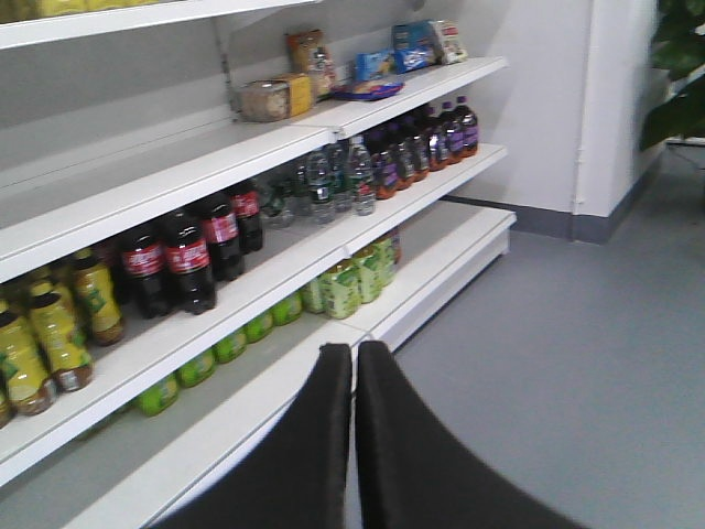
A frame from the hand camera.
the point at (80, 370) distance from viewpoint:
0.974 meters.
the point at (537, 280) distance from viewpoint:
1.904 meters.
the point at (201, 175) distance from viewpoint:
1.054 meters.
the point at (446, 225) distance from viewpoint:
2.015 meters.
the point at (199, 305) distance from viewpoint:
1.152 meters.
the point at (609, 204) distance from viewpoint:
2.029 meters.
